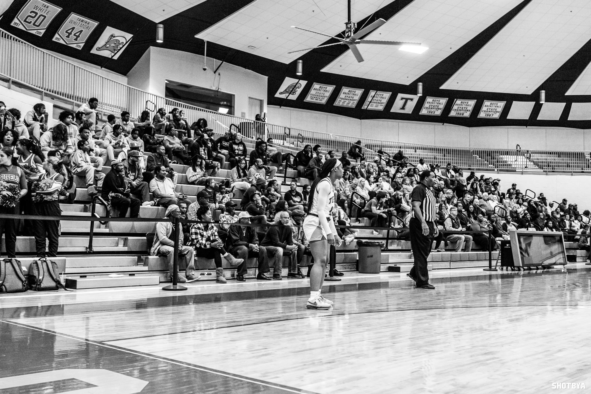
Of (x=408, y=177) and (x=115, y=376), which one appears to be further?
(x=408, y=177)

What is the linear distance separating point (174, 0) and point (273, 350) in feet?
54.8

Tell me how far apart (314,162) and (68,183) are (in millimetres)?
8598

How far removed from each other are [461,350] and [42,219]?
5.49m

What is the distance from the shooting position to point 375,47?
23.7 meters

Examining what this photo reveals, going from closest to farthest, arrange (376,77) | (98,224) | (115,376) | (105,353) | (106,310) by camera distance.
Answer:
1. (115,376)
2. (105,353)
3. (106,310)
4. (98,224)
5. (376,77)

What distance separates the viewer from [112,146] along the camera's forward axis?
11.8 metres

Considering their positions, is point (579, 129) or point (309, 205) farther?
point (579, 129)

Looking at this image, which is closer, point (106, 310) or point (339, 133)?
point (106, 310)

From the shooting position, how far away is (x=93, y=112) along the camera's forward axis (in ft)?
43.8

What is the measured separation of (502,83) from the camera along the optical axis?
28.2 metres

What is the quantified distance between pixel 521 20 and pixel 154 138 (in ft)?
55.9

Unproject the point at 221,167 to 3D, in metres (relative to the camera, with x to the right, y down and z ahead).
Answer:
(-1.89, -0.77, 14.16)

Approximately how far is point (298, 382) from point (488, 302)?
424 centimetres

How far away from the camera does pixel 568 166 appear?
95.6 ft

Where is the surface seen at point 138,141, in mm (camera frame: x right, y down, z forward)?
(-3585, -1275, 12539)

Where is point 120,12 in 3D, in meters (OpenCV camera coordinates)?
(-5.82, -6.14, 18.31)

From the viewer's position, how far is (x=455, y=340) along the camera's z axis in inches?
159

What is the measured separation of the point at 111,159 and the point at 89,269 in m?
4.01

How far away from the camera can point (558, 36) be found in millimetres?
24047

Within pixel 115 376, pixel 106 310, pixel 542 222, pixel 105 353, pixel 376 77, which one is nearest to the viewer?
pixel 115 376

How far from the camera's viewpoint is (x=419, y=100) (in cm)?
2958

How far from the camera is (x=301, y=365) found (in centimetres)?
325
